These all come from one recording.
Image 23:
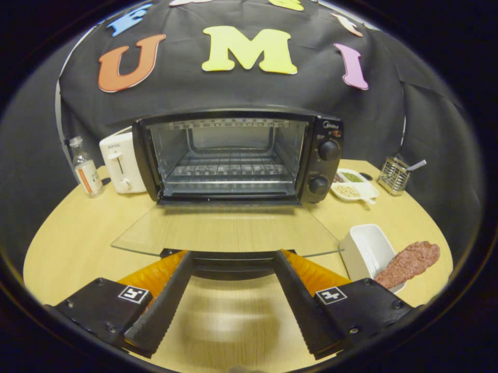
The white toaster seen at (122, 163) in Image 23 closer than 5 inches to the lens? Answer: nope
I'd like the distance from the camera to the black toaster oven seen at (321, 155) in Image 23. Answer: around 10 inches
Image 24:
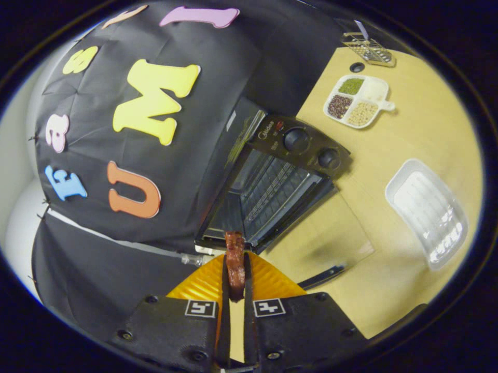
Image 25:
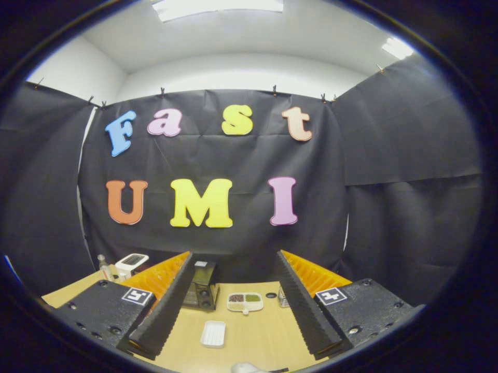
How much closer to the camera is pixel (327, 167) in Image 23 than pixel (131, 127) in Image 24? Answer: 8 inches
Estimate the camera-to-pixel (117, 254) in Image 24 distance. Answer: around 27 inches
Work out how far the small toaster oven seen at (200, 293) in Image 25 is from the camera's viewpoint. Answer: around 17 inches
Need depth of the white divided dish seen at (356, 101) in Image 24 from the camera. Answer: around 10 inches
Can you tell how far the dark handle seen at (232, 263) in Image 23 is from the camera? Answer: around 5 inches
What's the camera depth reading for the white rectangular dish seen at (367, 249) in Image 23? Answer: around 8 inches
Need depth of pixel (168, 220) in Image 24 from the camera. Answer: around 28 inches
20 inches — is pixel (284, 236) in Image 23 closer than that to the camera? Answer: yep
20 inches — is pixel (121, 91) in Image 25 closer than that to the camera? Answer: nope
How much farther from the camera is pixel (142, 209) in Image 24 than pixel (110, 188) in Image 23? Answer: 12 inches
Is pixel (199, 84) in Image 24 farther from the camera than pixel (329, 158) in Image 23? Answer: yep
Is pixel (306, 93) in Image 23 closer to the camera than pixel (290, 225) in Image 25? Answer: yep
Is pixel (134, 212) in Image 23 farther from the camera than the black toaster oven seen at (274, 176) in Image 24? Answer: nope
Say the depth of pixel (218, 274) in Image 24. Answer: around 4 inches
